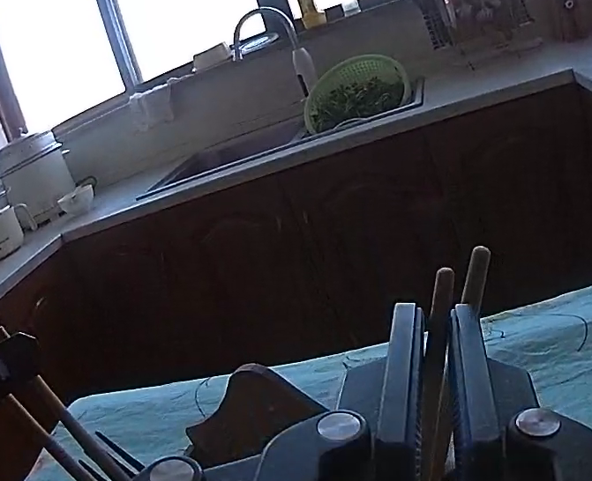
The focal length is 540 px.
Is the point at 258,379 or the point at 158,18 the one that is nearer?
the point at 258,379

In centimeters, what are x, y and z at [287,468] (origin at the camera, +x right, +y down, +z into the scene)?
(-0.3, 3.3, 7.4)

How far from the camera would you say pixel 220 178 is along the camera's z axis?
1.214 meters

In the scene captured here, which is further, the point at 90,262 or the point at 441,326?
the point at 90,262

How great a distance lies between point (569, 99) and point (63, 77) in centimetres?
178.6

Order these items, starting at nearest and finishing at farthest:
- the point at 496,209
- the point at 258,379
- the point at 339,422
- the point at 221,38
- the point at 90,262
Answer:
1. the point at 339,422
2. the point at 258,379
3. the point at 496,209
4. the point at 90,262
5. the point at 221,38

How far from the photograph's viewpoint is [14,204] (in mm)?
1582

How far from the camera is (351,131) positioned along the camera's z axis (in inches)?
44.44

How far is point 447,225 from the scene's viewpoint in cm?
112.5

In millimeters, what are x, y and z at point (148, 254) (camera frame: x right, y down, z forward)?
(-373, 40, 1338)

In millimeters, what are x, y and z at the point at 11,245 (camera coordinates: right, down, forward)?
(-834, 36, 1423)

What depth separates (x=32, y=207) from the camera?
159.9 cm

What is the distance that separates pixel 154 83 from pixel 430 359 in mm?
1870

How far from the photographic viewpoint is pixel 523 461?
72mm

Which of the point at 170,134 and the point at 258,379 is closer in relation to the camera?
the point at 258,379

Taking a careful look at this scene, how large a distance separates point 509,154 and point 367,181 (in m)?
0.301

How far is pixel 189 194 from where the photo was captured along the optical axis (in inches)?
49.06

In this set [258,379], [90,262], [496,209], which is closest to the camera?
[258,379]

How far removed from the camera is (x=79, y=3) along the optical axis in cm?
179.3

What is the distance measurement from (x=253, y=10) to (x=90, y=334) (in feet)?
3.412

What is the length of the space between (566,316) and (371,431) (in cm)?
36.3

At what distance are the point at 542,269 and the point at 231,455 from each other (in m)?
1.054

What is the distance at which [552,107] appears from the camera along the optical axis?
0.963 meters
